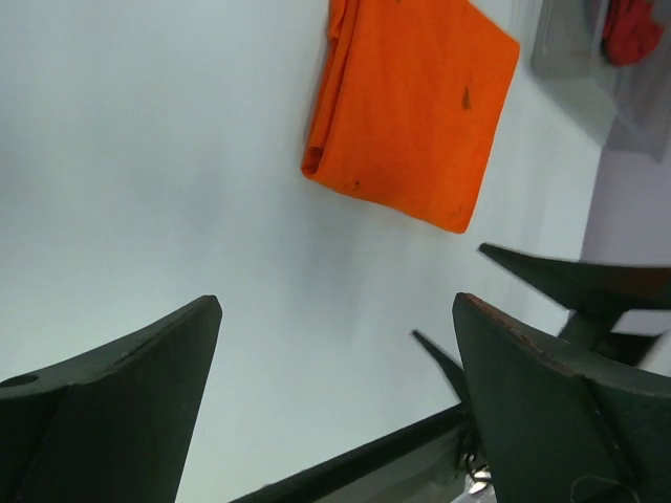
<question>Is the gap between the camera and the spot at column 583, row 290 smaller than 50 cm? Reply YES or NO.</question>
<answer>YES</answer>
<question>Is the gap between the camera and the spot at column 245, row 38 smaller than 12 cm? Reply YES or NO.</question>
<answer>NO</answer>
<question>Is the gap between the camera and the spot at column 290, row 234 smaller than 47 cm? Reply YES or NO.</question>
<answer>YES</answer>
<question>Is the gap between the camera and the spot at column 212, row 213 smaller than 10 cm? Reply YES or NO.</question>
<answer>NO</answer>
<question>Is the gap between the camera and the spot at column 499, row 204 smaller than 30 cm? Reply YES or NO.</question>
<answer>NO</answer>
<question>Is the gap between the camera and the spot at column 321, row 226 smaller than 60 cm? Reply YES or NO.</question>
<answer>YES</answer>
